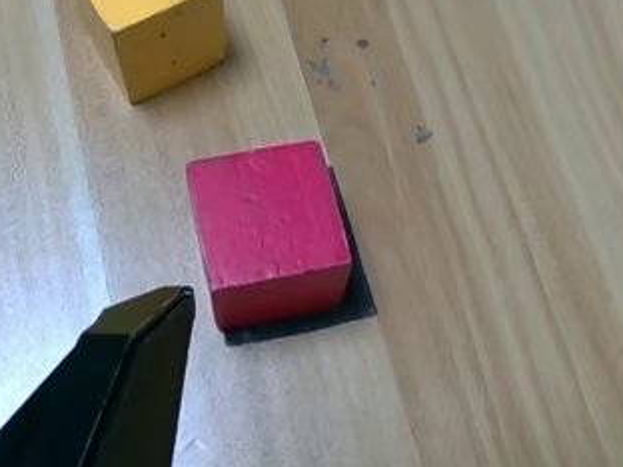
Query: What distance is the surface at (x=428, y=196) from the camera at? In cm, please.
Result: It's about 27.1 centimeters away.
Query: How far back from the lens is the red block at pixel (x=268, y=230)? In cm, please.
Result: It's about 21.9 centimeters away.
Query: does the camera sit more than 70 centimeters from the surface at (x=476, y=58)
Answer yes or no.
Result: no
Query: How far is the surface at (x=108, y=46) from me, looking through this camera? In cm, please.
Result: Looks like 25.6 centimeters.
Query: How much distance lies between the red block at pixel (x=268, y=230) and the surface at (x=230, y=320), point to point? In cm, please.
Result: Close to 3.5 centimeters.
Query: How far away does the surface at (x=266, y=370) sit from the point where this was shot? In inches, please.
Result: The camera is 9.5 inches from the surface at (x=266, y=370).
